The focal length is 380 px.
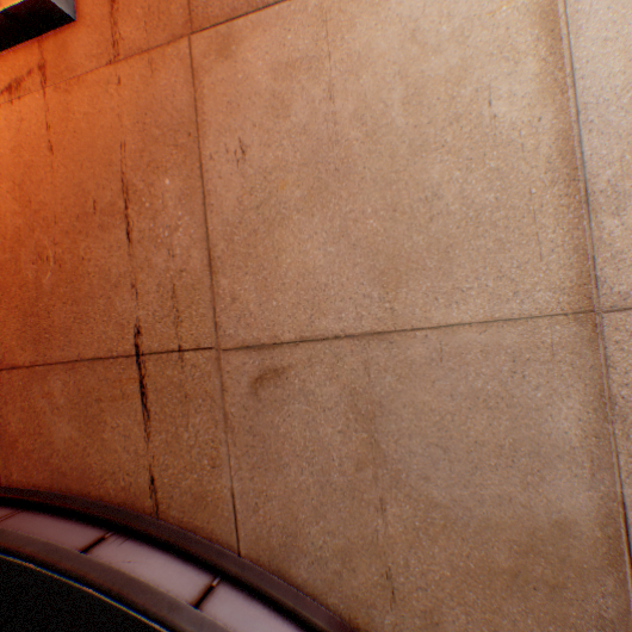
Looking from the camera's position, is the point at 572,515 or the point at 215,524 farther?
the point at 215,524

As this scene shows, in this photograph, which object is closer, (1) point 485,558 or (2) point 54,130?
(1) point 485,558

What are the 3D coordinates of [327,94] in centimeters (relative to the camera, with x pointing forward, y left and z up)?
(163, -5, 94)

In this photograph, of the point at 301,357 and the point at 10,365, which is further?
the point at 10,365

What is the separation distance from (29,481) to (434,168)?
8.59 ft

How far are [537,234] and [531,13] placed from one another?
0.81 m

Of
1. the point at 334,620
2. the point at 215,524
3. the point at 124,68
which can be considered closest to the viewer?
the point at 334,620

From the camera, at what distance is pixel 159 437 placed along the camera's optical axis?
6.14 ft

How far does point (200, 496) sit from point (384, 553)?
0.87 m

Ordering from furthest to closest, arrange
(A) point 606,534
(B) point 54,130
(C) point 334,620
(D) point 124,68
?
(B) point 54,130
(D) point 124,68
(C) point 334,620
(A) point 606,534

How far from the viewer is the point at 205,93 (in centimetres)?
180

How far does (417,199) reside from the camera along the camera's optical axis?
5.00 ft

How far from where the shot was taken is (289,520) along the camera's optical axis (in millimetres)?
1675

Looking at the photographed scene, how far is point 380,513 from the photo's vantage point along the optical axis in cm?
156

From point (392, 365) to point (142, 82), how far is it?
5.99 feet

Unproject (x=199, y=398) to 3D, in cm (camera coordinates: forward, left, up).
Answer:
(181, 55, -39)

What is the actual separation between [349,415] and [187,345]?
84 cm

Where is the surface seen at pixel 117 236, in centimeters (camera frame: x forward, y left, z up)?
(195, 101, 40)

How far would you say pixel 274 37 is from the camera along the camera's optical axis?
1.70 meters

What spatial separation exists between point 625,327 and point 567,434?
16.8 inches

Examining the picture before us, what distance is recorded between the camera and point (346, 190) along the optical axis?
1607 millimetres

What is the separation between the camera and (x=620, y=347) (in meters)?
1.33

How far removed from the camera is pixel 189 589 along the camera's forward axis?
4.81ft
